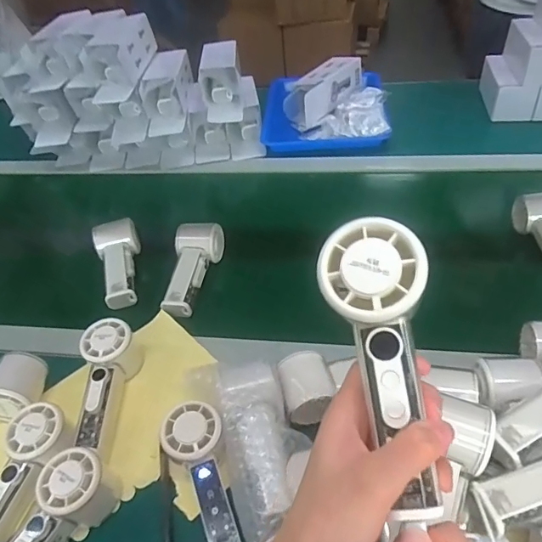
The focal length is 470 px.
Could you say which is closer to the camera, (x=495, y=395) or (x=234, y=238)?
(x=495, y=395)

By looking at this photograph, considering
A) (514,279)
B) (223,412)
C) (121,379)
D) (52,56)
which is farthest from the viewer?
(514,279)

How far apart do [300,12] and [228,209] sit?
5.932ft

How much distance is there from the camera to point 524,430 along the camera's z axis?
0.402m

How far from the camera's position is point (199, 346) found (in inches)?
22.27

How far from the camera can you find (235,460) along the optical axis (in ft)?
1.409

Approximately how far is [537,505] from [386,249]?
26.2 cm

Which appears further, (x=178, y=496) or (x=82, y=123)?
(x=82, y=123)

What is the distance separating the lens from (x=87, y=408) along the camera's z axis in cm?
49.3

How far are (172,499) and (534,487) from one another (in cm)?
31.9

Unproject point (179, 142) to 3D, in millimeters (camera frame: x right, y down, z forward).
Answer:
(-186, -262, 966)

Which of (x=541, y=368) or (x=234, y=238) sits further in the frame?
(x=234, y=238)

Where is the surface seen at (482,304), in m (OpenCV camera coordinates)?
(0.518, 0.082, 1.165)

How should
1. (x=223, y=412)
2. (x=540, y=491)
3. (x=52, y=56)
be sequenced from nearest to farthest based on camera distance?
(x=540, y=491), (x=223, y=412), (x=52, y=56)

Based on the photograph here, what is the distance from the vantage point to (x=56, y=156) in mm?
1012

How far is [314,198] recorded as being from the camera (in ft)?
3.804

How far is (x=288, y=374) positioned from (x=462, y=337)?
0.825 m

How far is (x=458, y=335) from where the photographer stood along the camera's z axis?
3.891 feet

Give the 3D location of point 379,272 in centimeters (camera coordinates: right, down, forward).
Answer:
(5.7, 0.1, 25.0)

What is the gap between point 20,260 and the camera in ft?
4.739

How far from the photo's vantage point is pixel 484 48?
47.32 inches

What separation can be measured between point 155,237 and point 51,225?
0.523 meters

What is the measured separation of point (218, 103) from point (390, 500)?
0.861m
